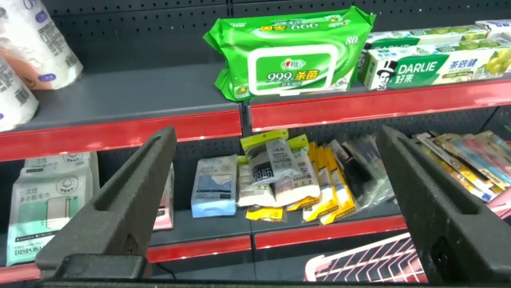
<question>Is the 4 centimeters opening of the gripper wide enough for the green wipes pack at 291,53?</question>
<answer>No.</answer>
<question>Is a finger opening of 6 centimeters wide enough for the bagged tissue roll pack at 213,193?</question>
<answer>No.</answer>
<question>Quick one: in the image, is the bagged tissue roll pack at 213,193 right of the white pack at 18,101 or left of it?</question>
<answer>Right.</answer>
